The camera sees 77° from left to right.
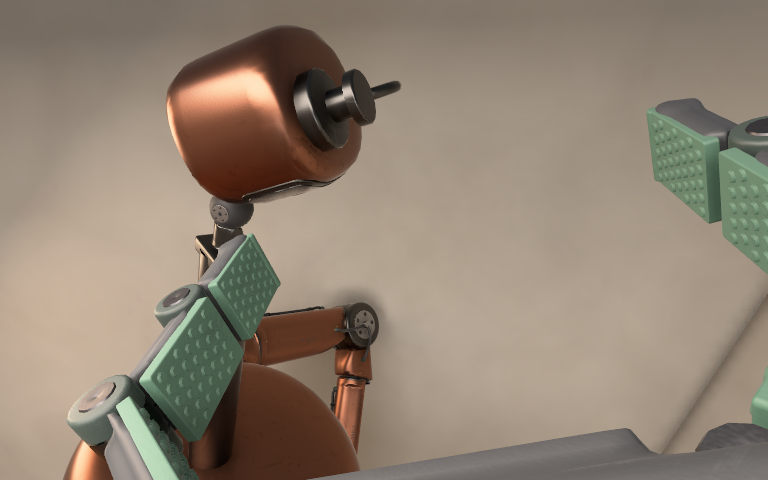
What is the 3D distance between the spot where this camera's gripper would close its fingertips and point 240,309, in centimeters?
7.7

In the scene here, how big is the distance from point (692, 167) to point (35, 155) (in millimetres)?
1292

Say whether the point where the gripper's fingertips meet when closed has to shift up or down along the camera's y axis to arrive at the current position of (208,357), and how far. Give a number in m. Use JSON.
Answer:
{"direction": "down", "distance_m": 0.045}

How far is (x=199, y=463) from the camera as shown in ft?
1.829

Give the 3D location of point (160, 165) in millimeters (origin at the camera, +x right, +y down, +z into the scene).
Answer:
(-490, -163, 1051)

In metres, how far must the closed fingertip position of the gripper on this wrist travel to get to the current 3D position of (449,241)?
0.891

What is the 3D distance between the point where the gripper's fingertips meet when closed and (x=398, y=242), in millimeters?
897

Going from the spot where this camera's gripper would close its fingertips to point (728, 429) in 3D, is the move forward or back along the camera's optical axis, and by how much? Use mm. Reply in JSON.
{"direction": "back", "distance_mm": 121}

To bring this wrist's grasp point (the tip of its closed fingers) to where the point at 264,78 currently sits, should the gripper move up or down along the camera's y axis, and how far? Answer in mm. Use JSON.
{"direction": "up", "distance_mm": 95}

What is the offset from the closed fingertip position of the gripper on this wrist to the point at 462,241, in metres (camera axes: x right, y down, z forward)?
(0.152, 0.015, 0.879)

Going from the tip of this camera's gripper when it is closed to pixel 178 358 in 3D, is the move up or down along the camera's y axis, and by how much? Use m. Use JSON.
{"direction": "down", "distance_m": 0.043}

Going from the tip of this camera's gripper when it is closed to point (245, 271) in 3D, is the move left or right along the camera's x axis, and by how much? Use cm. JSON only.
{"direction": "left", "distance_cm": 6.8}

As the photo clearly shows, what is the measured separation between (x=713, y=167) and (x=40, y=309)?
151.8cm

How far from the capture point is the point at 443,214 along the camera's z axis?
1027mm

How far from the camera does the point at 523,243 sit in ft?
3.394

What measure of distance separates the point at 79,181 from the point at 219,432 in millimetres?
825

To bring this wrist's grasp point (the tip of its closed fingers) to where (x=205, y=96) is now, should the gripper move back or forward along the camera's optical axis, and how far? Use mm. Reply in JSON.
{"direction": "forward", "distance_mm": 163}

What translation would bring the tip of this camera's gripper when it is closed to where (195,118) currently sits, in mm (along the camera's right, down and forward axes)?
(-152, -74, 168)

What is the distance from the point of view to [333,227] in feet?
3.503

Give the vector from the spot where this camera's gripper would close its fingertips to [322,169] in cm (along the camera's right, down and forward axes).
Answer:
(-6.5, -4.1, 18.8)
